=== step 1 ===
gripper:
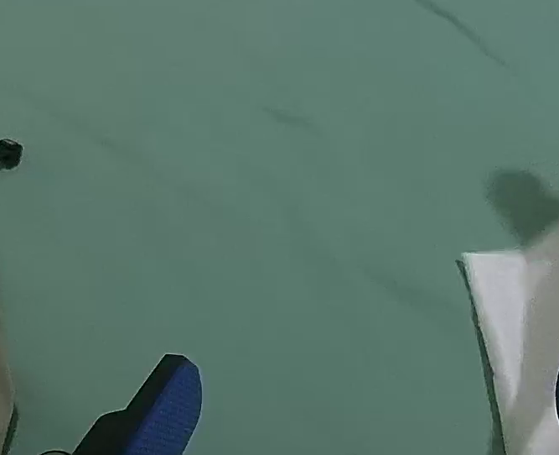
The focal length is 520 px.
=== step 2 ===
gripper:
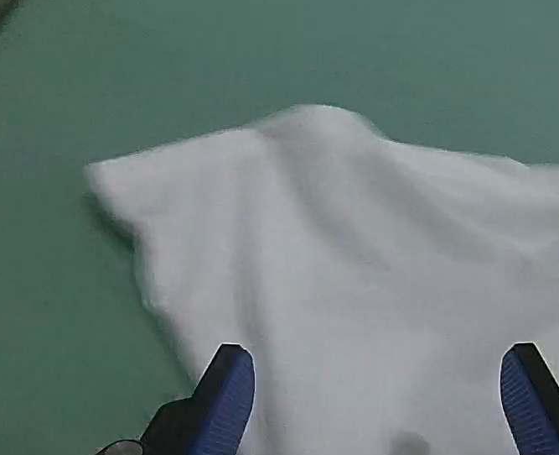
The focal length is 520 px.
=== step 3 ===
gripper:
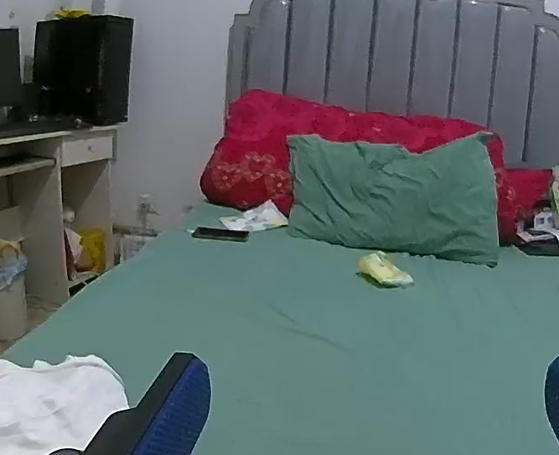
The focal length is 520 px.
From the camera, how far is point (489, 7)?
Roughly 176.9 cm.
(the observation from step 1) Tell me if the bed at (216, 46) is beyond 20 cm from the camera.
yes
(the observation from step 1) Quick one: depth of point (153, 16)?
Somewhere near 31.5 cm.
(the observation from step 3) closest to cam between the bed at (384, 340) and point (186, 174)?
The bed at (384, 340), I think.
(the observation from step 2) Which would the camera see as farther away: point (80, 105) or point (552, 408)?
The farther one is point (80, 105).
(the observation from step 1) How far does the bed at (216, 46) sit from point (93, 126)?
The distance is about 10.3 cm.
